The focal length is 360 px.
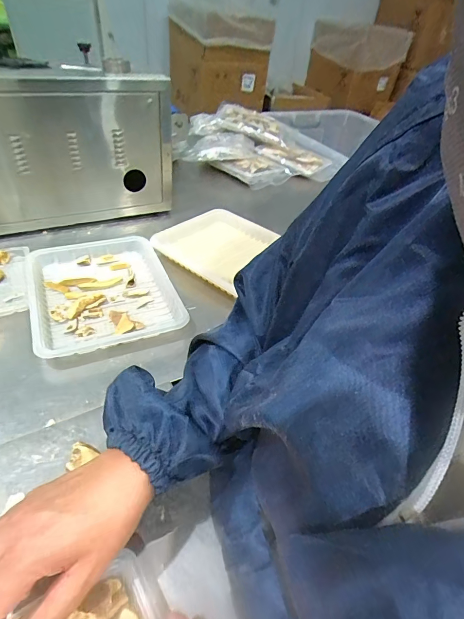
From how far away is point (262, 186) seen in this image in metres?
0.955

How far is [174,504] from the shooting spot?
1.119ft

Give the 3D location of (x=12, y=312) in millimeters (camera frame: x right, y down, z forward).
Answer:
(-320, 5, 519)

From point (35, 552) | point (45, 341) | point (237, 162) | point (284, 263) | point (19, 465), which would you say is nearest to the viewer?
point (35, 552)

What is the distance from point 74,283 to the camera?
57.0 cm

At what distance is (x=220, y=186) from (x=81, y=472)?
83.3 centimetres

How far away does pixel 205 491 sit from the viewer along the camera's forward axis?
1.139 ft

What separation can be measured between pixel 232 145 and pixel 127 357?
0.772 m

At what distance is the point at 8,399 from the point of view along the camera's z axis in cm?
42.4

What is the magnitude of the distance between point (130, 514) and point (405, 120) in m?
0.308

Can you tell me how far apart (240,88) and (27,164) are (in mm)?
1867

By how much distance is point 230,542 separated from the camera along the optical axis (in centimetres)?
27.4

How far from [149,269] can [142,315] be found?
114mm

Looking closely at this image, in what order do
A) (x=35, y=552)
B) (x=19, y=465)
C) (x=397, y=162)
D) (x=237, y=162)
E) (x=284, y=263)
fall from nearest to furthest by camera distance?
(x=397, y=162) < (x=35, y=552) < (x=284, y=263) < (x=19, y=465) < (x=237, y=162)

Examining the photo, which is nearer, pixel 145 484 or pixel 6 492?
pixel 145 484

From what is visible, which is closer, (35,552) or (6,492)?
(35,552)

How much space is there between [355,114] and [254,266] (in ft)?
5.787

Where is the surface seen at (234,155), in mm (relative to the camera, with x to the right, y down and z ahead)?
(8, -431, 999)

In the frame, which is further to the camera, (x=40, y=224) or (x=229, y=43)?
(x=229, y=43)

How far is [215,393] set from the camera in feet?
1.039

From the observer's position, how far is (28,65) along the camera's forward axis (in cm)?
57.4

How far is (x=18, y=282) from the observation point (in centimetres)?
57.3

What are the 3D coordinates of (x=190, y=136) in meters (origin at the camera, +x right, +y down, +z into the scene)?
(-0.132, -0.554, 1.138)
